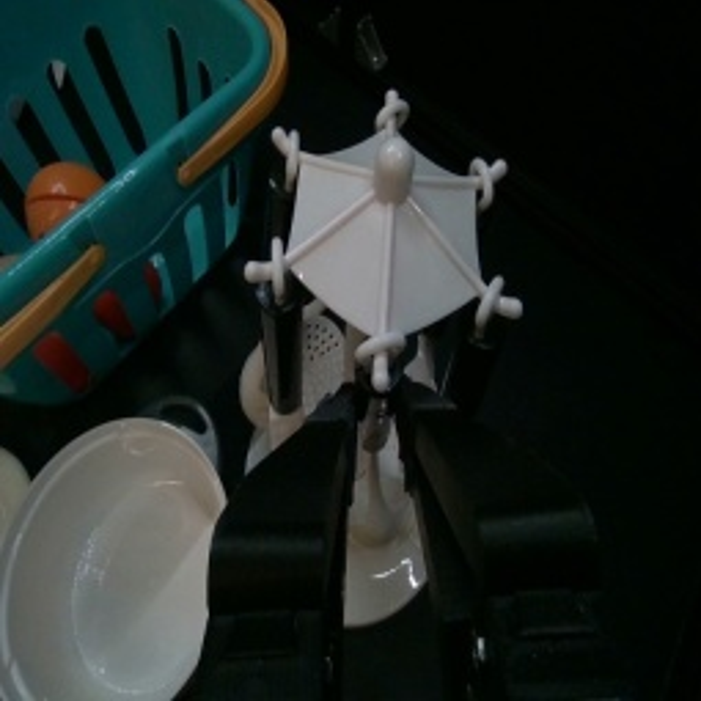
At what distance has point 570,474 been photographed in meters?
0.301

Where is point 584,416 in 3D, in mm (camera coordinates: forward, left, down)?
(318, -173, 37)

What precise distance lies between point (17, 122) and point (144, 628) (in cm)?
27.9

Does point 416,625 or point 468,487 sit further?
point 416,625

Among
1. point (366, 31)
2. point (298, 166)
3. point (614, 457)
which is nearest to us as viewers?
point (298, 166)

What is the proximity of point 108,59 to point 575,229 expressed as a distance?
1.305ft

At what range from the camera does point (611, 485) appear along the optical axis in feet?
0.979

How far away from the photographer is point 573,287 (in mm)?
362

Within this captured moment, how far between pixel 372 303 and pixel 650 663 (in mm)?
272

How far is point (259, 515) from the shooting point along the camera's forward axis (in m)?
0.077

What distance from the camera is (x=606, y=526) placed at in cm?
28.7

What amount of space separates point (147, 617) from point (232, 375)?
12.7cm

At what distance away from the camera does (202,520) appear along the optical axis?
275mm

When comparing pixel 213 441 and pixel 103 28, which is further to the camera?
pixel 103 28

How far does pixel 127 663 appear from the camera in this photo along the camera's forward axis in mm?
243

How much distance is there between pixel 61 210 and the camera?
0.966 feet

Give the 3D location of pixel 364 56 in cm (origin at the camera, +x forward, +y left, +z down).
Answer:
(41.7, -1.3, -21.5)

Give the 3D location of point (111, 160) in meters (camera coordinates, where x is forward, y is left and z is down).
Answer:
(0.364, 0.203, -0.121)

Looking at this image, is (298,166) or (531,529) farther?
(298,166)

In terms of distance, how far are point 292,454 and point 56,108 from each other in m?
0.346

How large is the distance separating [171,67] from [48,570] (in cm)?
28.0

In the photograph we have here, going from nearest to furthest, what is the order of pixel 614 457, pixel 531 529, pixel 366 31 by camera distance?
pixel 531 529 < pixel 614 457 < pixel 366 31

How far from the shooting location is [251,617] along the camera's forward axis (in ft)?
0.235
